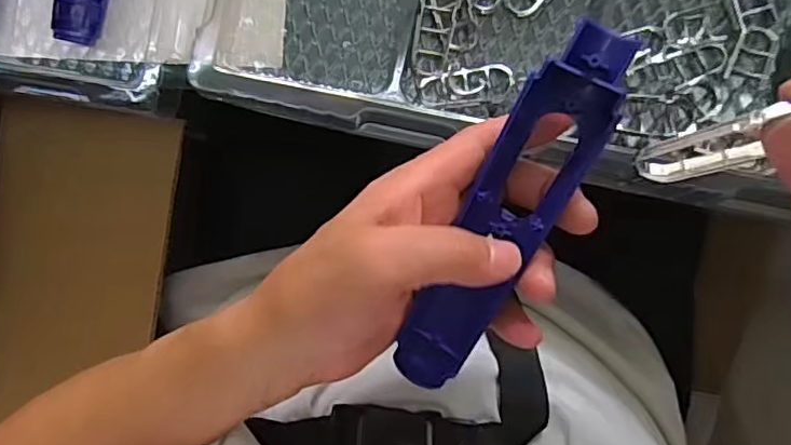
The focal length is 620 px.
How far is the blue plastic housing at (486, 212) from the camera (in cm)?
27.4
